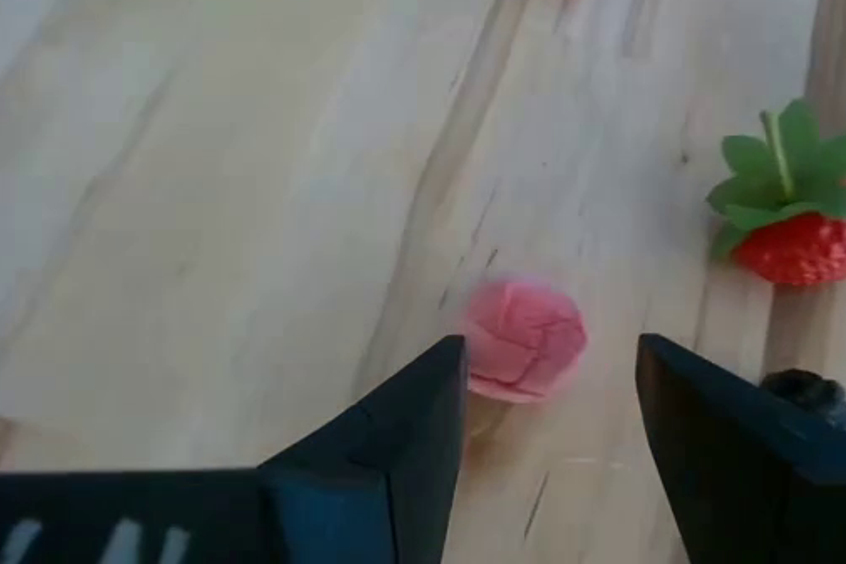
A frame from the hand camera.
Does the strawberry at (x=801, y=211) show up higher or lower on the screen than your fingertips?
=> Higher.
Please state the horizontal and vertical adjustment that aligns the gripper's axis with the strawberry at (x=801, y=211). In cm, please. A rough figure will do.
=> 6 right and 2 up
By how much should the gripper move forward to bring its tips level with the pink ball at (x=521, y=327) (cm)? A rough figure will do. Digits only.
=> 1
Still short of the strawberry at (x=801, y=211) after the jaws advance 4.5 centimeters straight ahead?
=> No.
